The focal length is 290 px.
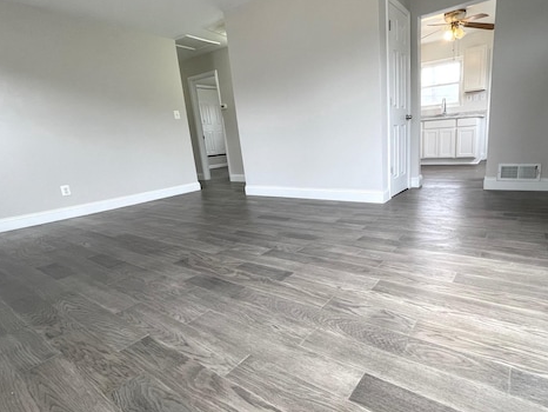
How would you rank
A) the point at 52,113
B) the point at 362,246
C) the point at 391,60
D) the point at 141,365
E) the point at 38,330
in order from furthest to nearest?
the point at 52,113 → the point at 391,60 → the point at 362,246 → the point at 38,330 → the point at 141,365

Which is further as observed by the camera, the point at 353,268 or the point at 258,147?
the point at 258,147

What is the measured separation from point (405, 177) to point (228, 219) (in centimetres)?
222

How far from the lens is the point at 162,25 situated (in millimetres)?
4297

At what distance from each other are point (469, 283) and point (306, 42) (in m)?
3.00

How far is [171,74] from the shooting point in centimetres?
481

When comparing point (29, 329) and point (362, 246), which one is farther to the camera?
point (362, 246)

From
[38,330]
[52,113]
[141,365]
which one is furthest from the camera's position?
[52,113]

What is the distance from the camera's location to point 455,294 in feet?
4.16

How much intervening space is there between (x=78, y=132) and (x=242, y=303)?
362 centimetres

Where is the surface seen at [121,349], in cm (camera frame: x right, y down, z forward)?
(-60, 58, 128)

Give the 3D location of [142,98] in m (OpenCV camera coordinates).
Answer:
(-1.83, -1.55, 4.53)

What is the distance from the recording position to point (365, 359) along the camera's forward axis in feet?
3.27

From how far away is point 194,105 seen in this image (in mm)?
6191

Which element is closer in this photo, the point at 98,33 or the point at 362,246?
the point at 362,246

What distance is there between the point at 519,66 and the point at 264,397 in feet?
12.5

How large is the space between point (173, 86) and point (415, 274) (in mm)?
4616

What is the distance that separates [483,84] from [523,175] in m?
3.41

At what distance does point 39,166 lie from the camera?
148 inches

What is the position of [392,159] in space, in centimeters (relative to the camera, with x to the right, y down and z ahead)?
(137, -53, 315)

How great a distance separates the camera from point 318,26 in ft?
10.3

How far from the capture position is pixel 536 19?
8.46 feet

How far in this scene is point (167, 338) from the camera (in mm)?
1301
